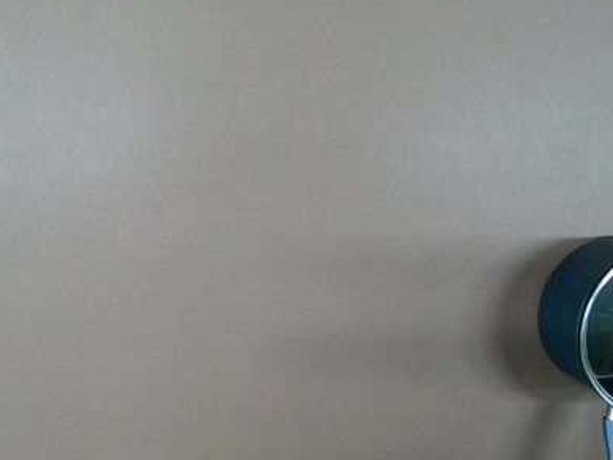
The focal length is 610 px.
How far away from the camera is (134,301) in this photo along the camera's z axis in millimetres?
601

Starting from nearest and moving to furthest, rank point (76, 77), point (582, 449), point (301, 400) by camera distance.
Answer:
point (76, 77)
point (301, 400)
point (582, 449)

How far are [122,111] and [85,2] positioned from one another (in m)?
0.104

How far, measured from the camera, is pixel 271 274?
61.9 cm

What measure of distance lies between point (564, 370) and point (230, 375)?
13.64 inches

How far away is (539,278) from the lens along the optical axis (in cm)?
66.0

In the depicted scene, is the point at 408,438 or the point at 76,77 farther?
the point at 408,438

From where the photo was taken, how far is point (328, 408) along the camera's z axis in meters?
0.637

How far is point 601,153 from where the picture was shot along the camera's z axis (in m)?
0.660

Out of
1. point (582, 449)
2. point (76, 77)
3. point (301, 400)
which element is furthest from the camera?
point (582, 449)

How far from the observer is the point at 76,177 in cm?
58.5

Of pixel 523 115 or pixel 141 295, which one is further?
pixel 523 115

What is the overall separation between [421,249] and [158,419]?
32.4 cm

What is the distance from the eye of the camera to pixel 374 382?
25.29 inches

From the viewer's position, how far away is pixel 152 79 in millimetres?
590

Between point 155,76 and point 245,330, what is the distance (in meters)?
0.265

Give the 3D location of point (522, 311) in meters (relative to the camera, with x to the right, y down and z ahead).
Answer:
(0.224, 0.087, 0.660)

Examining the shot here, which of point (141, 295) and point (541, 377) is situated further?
point (541, 377)

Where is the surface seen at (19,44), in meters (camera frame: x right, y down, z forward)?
(-0.272, -0.176, 0.570)

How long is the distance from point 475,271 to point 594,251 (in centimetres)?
11.2

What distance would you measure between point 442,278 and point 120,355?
34.0 cm

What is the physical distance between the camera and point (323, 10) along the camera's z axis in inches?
24.02

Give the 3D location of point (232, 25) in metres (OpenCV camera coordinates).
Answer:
(-0.072, -0.193, 0.598)
